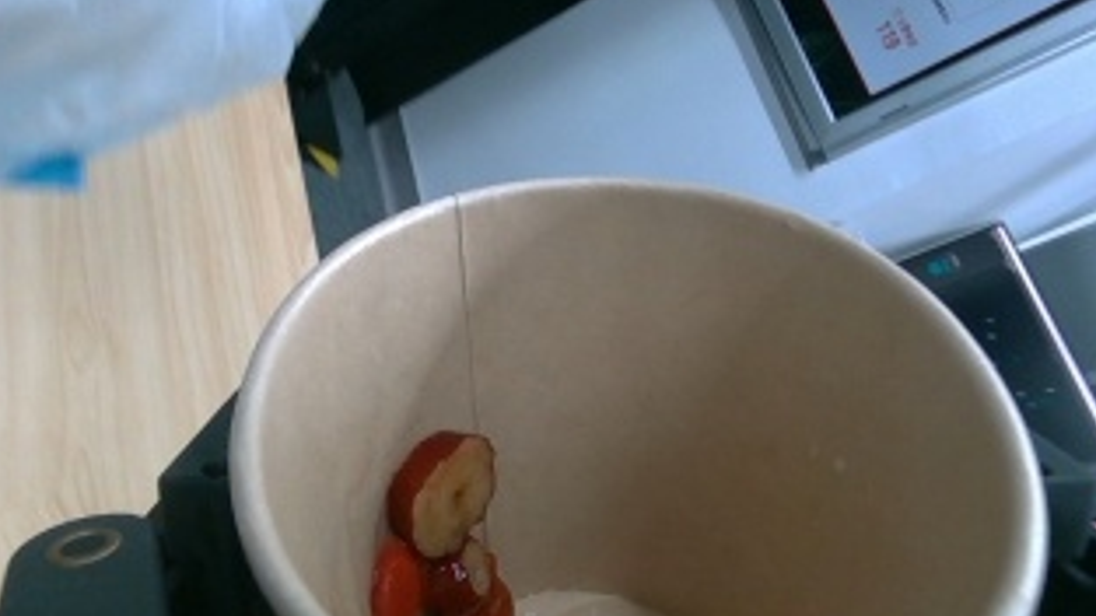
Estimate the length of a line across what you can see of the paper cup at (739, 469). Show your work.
Actual size ≈ 7.1 cm
Opposite edges: (232, 469), (1034, 469)
Size in pixels = 1034 - 232 = 802 px
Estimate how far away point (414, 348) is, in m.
0.099
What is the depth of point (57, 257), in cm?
37.6
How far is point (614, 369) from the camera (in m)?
0.120
